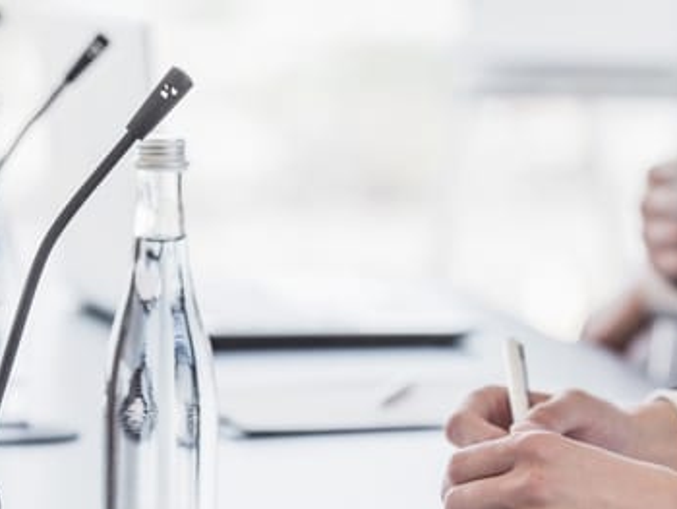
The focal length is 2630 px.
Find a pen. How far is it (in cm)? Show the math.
Position in the image: (517, 380)
Edge pixels: (511, 337), (519, 419)
Apparent size = √((519 - 511)² + (419 - 337)²) = 82 px
Actual size ≈ 5.7 cm
Distance = focal length · actual size / apparent size = 2630 · 5.7 / 82 = 182.8 cm
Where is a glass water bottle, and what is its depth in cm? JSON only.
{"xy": [159, 380], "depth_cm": 169.1}
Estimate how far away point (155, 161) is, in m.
1.656
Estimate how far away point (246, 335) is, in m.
2.543
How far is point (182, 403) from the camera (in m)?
1.685
